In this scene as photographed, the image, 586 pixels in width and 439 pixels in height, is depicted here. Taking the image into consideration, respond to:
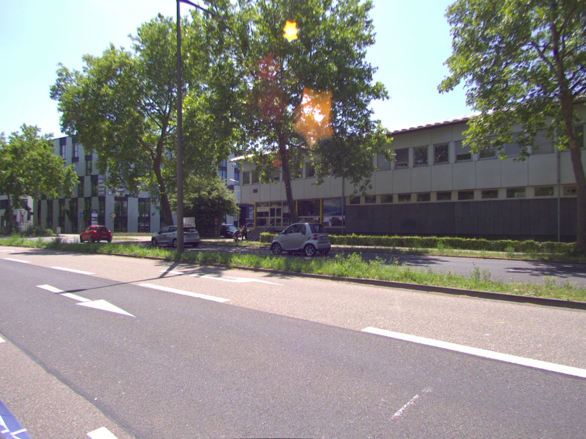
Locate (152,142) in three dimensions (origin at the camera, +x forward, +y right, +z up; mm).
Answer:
(33317, -13049, 6945)

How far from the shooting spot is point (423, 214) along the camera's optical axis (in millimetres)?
28130

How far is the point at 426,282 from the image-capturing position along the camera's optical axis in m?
8.35

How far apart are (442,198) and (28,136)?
176 feet

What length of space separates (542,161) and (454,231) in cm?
676

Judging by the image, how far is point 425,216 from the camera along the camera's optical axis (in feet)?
91.8

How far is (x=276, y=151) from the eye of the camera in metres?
25.1

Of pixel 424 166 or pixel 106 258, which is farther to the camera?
pixel 424 166

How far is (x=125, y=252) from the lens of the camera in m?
17.5

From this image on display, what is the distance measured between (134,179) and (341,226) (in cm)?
1953

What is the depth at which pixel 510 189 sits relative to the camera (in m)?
25.9

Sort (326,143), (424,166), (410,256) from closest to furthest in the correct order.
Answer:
(410,256), (326,143), (424,166)

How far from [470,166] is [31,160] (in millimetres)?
51830

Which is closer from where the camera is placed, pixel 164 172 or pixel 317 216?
pixel 164 172

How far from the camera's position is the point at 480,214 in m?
25.7

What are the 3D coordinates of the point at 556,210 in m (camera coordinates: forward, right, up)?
(22.94, 16.07, 0.53)

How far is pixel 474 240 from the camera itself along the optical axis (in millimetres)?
21196

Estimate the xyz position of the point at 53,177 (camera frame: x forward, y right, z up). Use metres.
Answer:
(51.37, -34.52, 5.81)

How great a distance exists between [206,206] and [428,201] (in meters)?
26.2

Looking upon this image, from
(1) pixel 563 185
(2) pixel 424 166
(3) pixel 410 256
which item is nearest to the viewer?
(3) pixel 410 256

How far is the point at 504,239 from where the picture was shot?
24766mm

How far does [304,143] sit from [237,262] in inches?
396

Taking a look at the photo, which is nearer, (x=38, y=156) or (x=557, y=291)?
(x=557, y=291)
